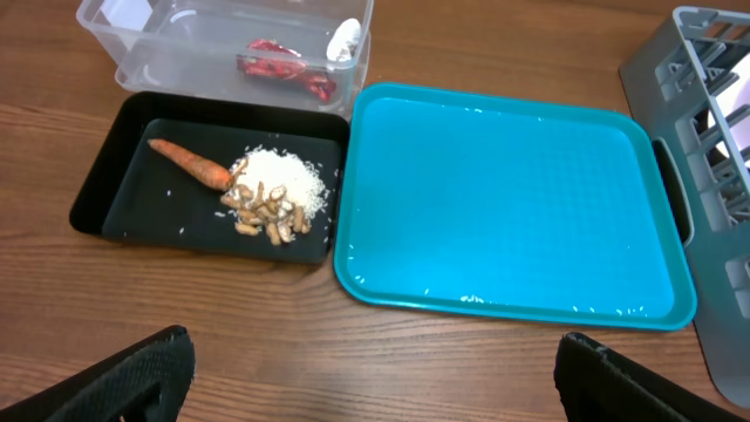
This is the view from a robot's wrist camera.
**Question:** What's the actual width across the black tray near (144,204) in centimeters?
**Answer:** ~17.8 cm.

**Question:** I need the actual distance from the thin orange carrot stick near (212,175) to the black tray near (144,204), not the on-screen one. Measure in centimeters.
**Answer:** ~8.5 cm.

**Question:** What depth does the camera see the black tray near (144,204) at in centimeters?
**Answer:** ~42.6 cm.

**Question:** Figure out the length of the black tray near (144,204). Measure in centimeters.
**Answer:** ~26.7 cm.

